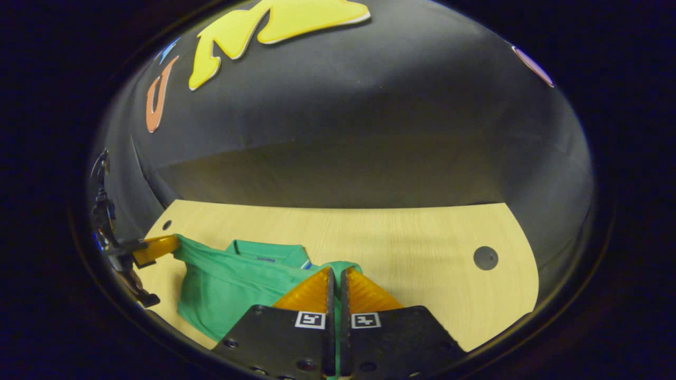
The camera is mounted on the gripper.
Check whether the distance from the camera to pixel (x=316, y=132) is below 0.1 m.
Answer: No.
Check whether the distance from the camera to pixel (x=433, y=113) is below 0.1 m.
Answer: No.
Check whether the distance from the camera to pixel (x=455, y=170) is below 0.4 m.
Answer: Yes.
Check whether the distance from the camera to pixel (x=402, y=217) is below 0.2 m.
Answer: No.
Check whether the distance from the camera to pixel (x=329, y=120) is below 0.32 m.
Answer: Yes.
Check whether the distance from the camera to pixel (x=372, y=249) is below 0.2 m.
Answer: No.
